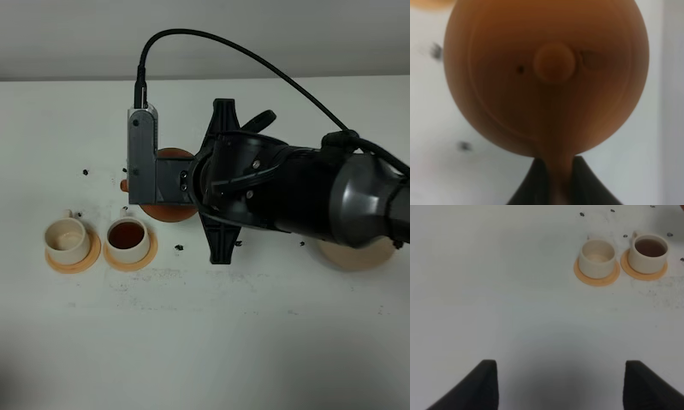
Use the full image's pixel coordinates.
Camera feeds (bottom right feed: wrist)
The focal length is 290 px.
**What gripper opening do I need for the filled cup at (647, 254), in inches? A rough figure will do.**
2

